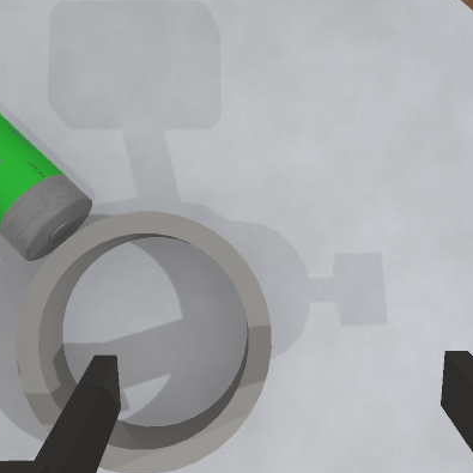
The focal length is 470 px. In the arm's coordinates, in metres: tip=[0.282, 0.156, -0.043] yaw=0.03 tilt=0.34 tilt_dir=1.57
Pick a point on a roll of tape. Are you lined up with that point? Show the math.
Roll of tape: pixel (56, 376)
Going straight down, the gripper lands at: (268, 350)
Gap right in the image ≈ -0.079 m
Gap up in the image ≈ -0.010 m
Image right, in the arm's axes = (cos(yaw), sin(yaw)) = (cos(0.03), sin(0.03)) = (1.000, 0.030)
Image up, in the arm's axes = (-sin(yaw), cos(yaw)) = (-0.030, 1.000)
Move = gap right · image right + gap up · image up = -0.079 · (1.000, 0.030) + (-0.010) · (-0.030, 1.000) = (-0.079, -0.012) m
Goal = tip + move = (0.282, 0.156) + (-0.079, -0.012) = (0.203, 0.144) m
Length of the move = √((-0.079)² + (-0.012)²) = 0.080 m
Lined up (within 0.02 m)? 0.080 ≥ 0.02, so no
